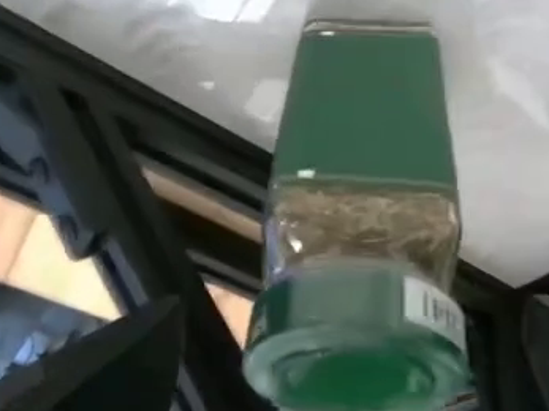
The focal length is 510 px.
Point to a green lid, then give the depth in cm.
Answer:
(353, 358), 10.2 cm

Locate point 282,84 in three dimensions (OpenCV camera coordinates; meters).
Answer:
(0.003, -0.045, 0.193)

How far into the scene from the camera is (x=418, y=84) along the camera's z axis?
0.14 metres

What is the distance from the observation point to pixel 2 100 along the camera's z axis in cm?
17.0

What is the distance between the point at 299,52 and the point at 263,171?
0.217 feet

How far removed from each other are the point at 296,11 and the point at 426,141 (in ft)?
0.24

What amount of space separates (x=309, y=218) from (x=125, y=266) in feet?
0.22

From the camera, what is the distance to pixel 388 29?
160 millimetres

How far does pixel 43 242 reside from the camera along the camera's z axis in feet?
0.92

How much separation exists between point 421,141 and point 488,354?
16.8cm

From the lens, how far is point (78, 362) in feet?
0.25

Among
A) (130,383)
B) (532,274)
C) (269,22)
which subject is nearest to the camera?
(130,383)

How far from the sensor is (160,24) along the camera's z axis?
17.9cm

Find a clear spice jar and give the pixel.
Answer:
(356, 252)

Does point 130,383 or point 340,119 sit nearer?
point 130,383

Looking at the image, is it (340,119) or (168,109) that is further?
(168,109)

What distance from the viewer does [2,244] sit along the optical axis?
0.955ft

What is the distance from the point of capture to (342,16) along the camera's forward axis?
0.552ft

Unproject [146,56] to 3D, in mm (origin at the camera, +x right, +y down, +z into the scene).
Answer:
(-45, -53, 188)
